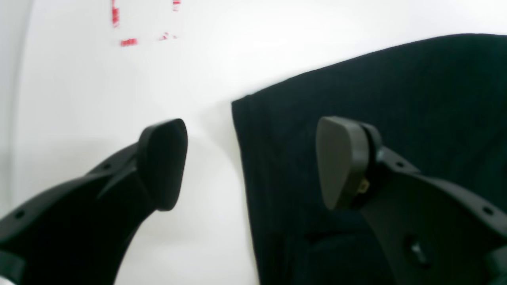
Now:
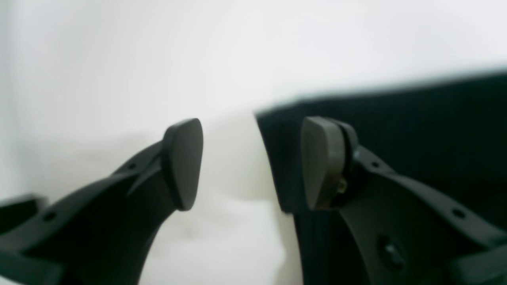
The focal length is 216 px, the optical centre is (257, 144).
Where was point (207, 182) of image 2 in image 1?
[186, 233]
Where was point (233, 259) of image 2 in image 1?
out of view
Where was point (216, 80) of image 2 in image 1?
[203, 138]
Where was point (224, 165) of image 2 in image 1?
[204, 217]
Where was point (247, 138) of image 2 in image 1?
[228, 194]
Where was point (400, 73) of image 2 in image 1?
hidden
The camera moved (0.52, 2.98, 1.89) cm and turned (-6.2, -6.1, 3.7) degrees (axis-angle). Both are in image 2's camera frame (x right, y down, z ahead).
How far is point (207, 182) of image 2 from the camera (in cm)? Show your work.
Same point in image 1: (186, 233)
Lens distortion: small
Corrected for the turn = (186, 233) rotated by (6.2, 6.1, -3.7) degrees = (218, 208)
Shift in y = 208 - 182 = 26 px
Pixels from centre = 208 - 144 = 64 px
Depth = (focal length × move down - pixels from centre × move ahead) / shift = (216 × 2.98 - 64 × 1.89) / 26 = (643.68 - 120.96) / 26 = 522.72 / 26 = 20.1 cm
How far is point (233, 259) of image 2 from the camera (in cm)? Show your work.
Same point in image 1: out of view, so can't triangulate
Depth by eye ≈ 19.7 cm
